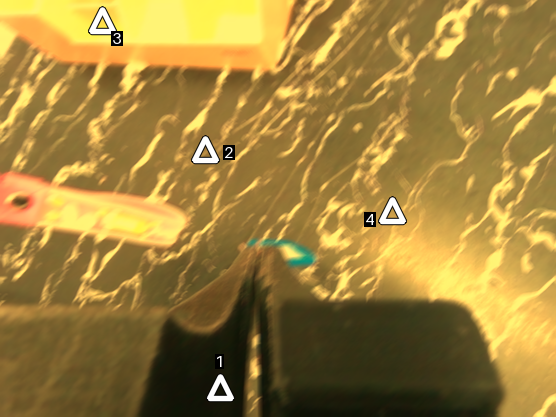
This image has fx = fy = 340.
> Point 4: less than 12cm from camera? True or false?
False.
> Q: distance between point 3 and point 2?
19.9cm.
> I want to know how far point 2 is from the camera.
35.3cm.
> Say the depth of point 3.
38.3cm.
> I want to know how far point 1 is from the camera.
6.3cm.
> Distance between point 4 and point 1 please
24.2cm.
